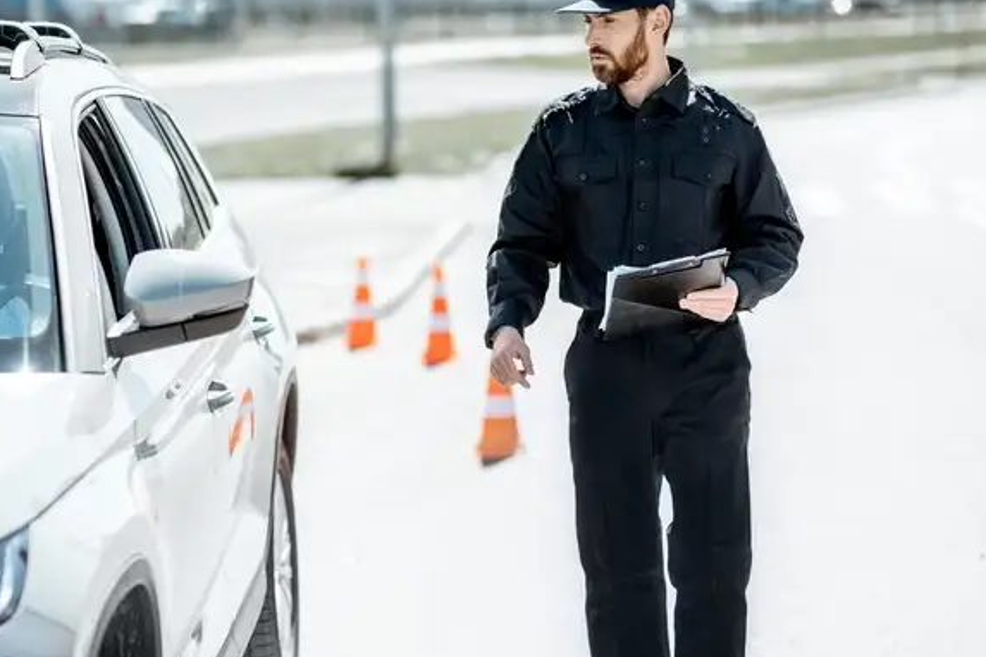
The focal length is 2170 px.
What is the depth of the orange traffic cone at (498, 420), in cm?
916.4
